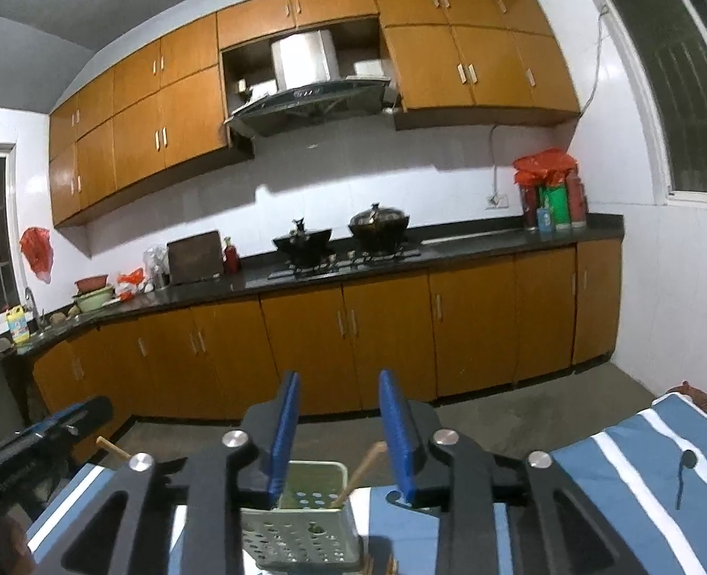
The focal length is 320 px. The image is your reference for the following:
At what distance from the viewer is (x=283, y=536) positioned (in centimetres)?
23.2

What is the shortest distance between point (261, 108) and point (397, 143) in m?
0.844

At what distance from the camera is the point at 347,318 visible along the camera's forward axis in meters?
1.418

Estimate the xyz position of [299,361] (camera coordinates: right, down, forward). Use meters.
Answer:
(-0.257, 0.351, 1.475)

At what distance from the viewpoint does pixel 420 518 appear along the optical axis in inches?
12.61

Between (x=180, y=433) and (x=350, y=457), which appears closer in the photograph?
(x=350, y=457)

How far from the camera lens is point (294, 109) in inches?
57.33

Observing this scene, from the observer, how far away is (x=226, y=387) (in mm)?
1525

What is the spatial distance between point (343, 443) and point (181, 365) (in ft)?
3.147

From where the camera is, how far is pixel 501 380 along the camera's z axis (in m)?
1.482

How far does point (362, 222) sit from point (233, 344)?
872 millimetres

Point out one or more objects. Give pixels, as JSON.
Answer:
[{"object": "small dark spoon", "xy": [688, 459]}]

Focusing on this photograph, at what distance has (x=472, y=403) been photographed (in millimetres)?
1497

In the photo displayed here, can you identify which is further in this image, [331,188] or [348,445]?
[331,188]

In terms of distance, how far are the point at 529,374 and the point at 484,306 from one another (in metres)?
0.505

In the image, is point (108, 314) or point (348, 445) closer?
point (348, 445)

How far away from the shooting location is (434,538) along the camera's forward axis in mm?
283

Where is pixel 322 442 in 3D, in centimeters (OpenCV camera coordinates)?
(-14.4, 75.2, 140.5)
